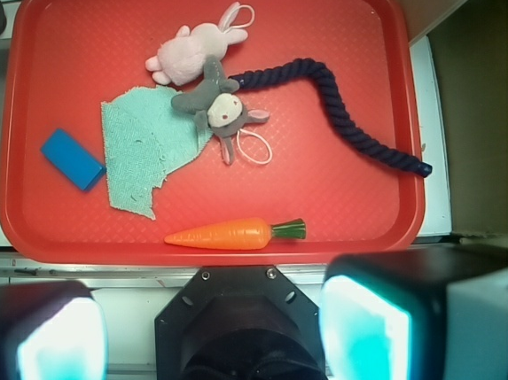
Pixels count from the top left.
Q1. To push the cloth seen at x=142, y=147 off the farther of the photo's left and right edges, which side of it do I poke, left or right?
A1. left

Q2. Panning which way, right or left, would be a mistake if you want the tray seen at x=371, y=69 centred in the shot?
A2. left

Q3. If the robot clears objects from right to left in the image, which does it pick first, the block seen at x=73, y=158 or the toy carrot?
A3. the toy carrot

